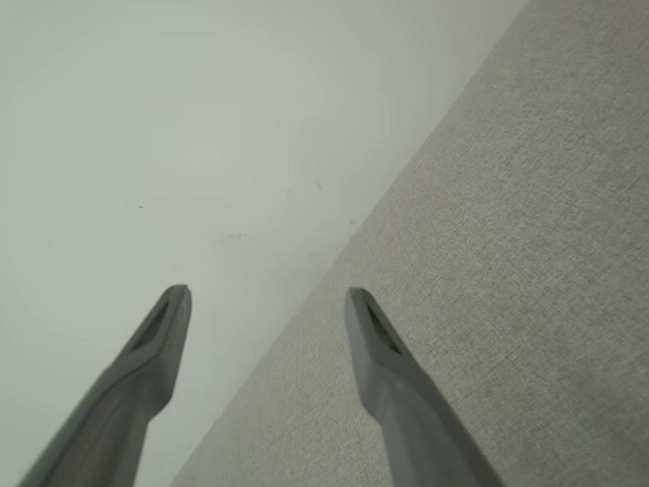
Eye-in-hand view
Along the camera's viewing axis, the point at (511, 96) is 27.8 centimeters out.
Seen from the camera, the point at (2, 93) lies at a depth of 44.9 centimeters.
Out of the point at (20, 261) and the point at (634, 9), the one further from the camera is the point at (20, 261).
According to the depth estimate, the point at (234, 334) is 65.7 centimeters from the camera.
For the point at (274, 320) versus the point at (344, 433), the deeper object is the point at (274, 320).
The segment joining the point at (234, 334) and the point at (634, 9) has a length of 60.8 centimeters.
